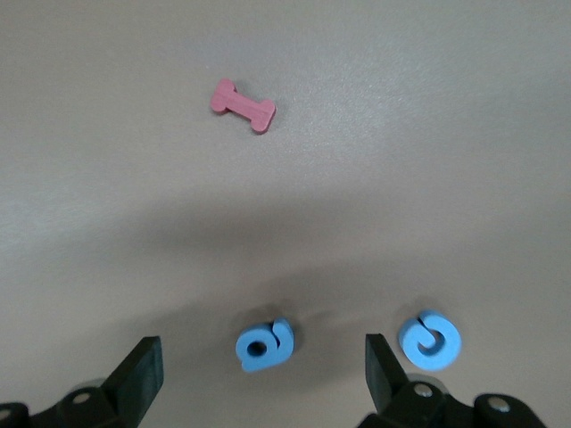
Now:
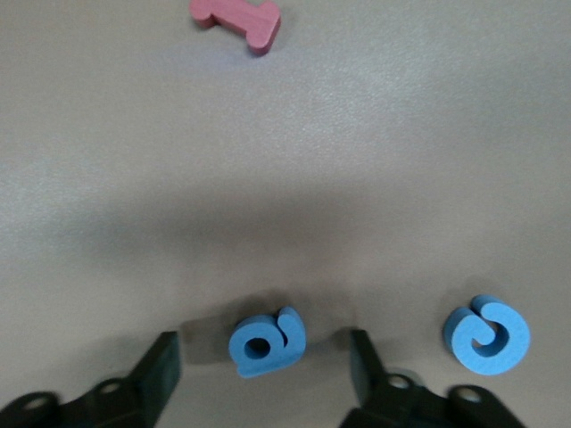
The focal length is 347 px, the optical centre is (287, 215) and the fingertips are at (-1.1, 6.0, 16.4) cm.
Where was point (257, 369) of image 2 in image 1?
[257, 365]
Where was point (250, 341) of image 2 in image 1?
[251, 343]
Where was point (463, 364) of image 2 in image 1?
[411, 361]
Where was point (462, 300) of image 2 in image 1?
[411, 313]
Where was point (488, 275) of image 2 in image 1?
[431, 294]
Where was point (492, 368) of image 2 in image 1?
[433, 365]
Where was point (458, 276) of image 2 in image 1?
[409, 295]
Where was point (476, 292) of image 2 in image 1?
[422, 307]
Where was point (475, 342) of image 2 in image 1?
[420, 345]
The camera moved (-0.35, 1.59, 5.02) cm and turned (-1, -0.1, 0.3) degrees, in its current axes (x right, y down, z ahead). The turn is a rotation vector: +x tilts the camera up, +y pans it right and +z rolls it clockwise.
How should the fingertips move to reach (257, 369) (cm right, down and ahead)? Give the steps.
Match in image 1: (257, 365)
Lens distortion: small
Without the rotation = (257, 365) rotated by (1, 0.1, -0.3) degrees = (259, 358)
Shift in y = 358 - 369 = -11 px
Pixels from centre = 358 - 215 = 143 px
Depth = (focal length * move down - pixels from centre * move ahead) / shift = (347 * 1.59 - 143 * 5.02) / (-11) = (551.73 - 717.86) / (-11) = -166.13 / (-11) = 15.1 cm
Right of the camera = (x - centre x) * depth / focal length = (257 - 287) * 15.1 / 347 = -1.3 cm
Down from the camera = (y - centre y) * depth / focal length = (369 - 215) * 15.1 / 347 = 6.7 cm
Offset = (right, down, depth) - fingertips = (-1.3, 6.7, 15.1) - (-1.1, 6.0, 16.4) = (-0.2, 0.7, -1.3) cm
If I closed now, would that point be between the fingertips? yes
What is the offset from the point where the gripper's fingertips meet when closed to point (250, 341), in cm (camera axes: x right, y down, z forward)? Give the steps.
Match in image 1: (251, 343)
Lens distortion: small
Without the rotation = (251, 343) rotated by (1, 0.1, -0.3) degrees = (252, 336)
Shift in y = 336 - 341 = -5 px, too small to triangulate
Depth: about 14.9 cm
Right of the camera = (x - centre x) * depth / focal length = (250 - 287) * 14.9 / 347 = -1.6 cm
Down from the camera = (y - centre y) * depth / focal length = (341 - 215) * 14.9 / 347 = 5.4 cm
Offset = (right, down, depth) - fingertips = (-1.6, 5.4, 14.9) - (-1.1, 6.0, 16.4) = (-0.5, -0.6, -1.5) cm
If I closed now, would that point be between the fingertips? yes
